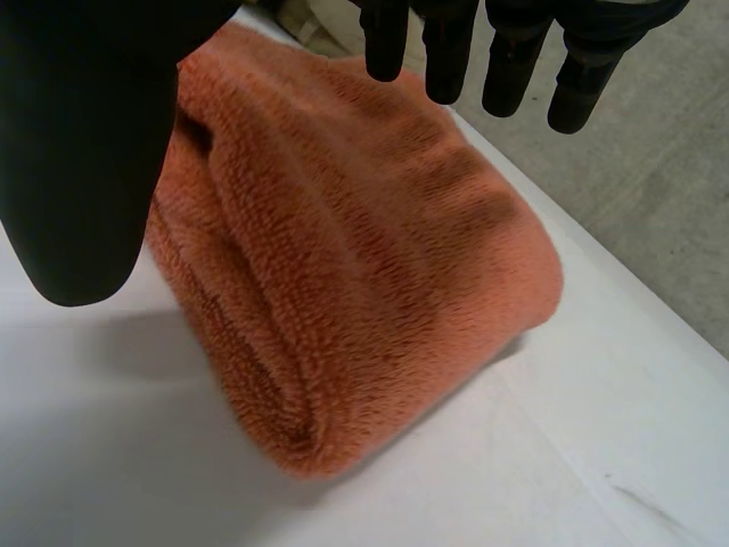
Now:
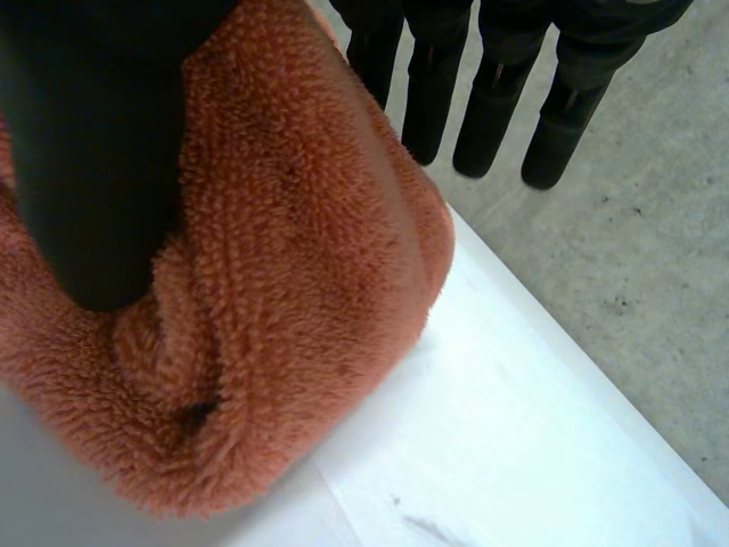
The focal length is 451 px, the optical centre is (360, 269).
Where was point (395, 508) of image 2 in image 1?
[607, 480]
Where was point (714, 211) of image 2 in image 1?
out of view
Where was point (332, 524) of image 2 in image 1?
[577, 488]
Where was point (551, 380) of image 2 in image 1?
[688, 377]
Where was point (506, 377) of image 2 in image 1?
[651, 378]
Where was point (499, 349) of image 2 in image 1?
[639, 352]
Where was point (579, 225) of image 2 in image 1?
[700, 221]
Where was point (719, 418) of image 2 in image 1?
out of view
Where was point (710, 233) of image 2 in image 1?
out of view
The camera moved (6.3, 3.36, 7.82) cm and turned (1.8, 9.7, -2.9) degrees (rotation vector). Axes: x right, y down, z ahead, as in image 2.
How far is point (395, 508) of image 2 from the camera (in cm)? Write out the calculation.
In image 1: (607, 480)
Lens distortion: small
Corrected for the turn = (607, 480) rotated by (-1.8, -9.7, 2.9) degrees = (508, 491)
Disparity in x = 508 - 395 = 113 px
Pixels from centre = 508 - 360 = 148 px
Depth = (focal length × move right - pixels from centre × move ahead) / disparity = (451 × 6.3 - 148 × 7.82) / 113 = (2841.3 - 1157.36) / 113 = 1683.94 / 113 = 14.9 cm
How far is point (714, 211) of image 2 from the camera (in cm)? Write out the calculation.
In image 1: out of view, so can't triangulate
Depth ≈ 51.8 cm
